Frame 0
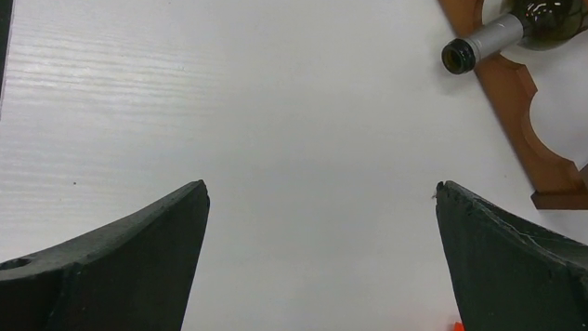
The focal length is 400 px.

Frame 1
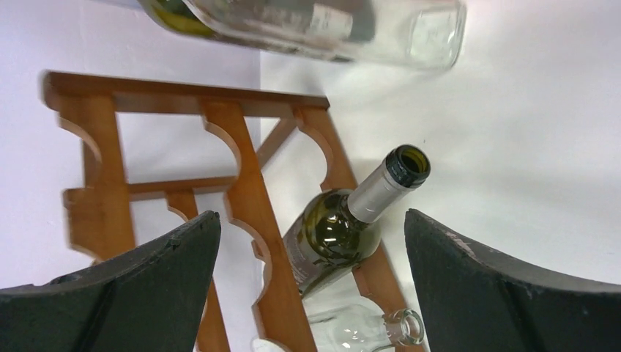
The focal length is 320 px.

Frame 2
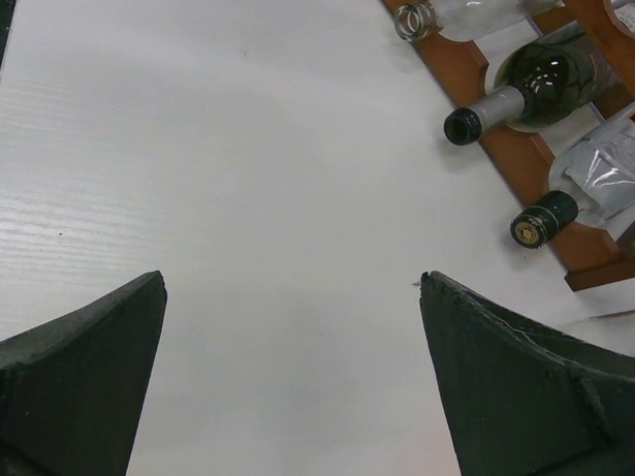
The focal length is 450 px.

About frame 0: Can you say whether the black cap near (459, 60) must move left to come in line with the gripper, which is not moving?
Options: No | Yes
Yes
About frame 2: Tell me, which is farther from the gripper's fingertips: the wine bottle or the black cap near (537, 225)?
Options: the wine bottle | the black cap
the wine bottle
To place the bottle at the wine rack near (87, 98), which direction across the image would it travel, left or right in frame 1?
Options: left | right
left
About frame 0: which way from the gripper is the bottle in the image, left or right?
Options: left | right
right
